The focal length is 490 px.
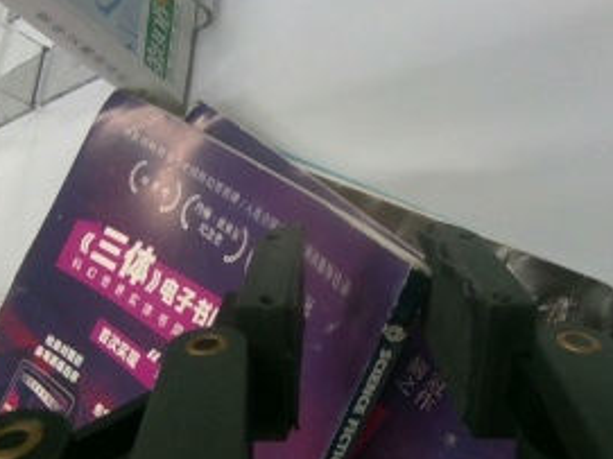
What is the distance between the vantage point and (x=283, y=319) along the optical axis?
0.072 m

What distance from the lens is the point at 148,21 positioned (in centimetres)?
22.4

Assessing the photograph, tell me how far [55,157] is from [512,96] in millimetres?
261

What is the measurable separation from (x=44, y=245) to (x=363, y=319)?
15.9 cm

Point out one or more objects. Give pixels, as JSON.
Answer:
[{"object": "darker book", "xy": [541, 288]}]

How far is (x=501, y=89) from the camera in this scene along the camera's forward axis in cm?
15.6

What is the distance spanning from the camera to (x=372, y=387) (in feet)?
0.393

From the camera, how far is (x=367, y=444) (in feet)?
0.435

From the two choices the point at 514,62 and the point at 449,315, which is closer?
the point at 449,315

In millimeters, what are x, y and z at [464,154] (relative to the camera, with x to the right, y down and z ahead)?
(51, -24, 157)

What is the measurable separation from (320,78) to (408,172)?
0.201 feet

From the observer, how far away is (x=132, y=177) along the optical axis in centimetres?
19.6

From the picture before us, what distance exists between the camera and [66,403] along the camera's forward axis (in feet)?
0.631

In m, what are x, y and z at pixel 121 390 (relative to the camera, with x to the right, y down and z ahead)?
(-0.067, 0.058, 0.180)

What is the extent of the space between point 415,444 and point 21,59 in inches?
14.54

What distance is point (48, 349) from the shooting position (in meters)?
0.203

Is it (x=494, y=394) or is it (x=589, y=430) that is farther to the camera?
(x=494, y=394)

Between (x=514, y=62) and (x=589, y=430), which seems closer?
(x=589, y=430)
